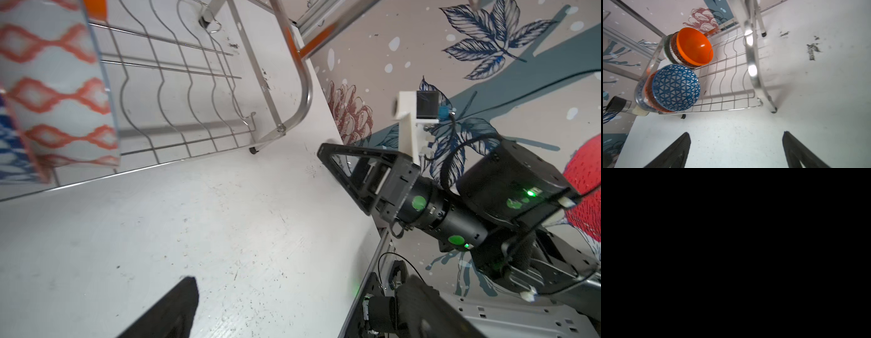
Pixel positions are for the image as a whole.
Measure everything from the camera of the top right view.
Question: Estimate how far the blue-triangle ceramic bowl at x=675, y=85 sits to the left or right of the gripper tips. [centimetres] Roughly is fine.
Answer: About 18 centimetres left.

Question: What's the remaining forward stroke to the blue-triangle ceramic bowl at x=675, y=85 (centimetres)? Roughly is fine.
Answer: I'd say 19 centimetres.

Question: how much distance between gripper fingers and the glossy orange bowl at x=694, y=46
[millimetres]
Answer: The fingertips are 302 millimetres from the glossy orange bowl at x=694, y=46.

